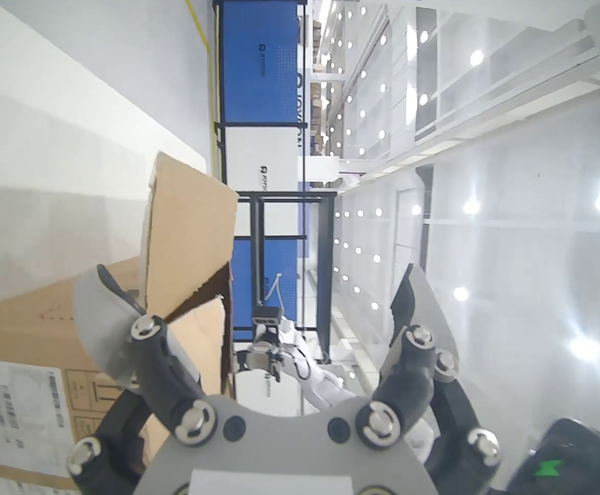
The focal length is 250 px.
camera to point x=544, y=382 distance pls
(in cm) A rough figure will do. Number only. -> 372
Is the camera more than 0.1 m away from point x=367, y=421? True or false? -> False.
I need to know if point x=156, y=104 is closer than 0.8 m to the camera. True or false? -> False.
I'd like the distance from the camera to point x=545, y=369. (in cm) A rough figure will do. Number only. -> 380
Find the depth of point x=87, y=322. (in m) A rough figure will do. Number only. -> 0.07
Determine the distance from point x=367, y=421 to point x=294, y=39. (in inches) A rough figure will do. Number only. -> 152
